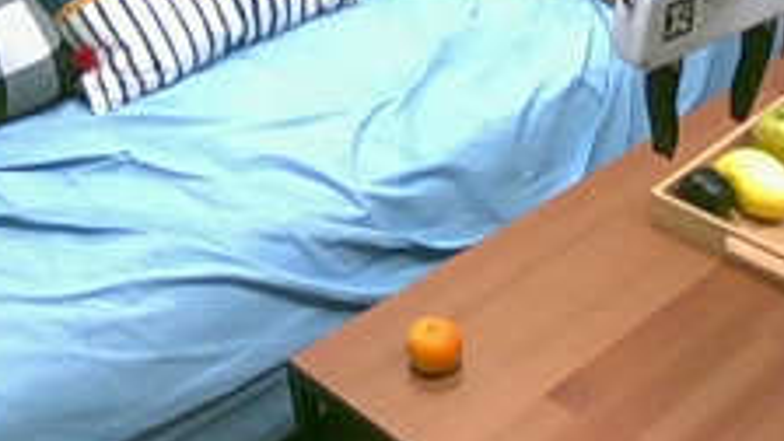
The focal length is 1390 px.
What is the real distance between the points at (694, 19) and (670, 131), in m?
0.100
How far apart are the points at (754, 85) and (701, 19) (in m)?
0.120
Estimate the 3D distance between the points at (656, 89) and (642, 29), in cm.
8.5
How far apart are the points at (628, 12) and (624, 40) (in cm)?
2.2
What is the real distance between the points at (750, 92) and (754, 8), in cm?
8.7
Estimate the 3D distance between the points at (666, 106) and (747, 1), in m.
0.102
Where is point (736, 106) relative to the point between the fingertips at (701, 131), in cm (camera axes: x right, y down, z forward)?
3.1, -2.1, 1.8
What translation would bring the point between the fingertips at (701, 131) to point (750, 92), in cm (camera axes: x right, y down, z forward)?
4.1, -3.2, 0.2
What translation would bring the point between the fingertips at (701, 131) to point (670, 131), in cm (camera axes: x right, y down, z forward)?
-3.0, 0.2, -4.9
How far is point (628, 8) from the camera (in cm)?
101.2
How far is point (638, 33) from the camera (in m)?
1.010
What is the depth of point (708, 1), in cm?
104.3
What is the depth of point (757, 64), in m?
1.136
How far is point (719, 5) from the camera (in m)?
1.054
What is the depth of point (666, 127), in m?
1.098
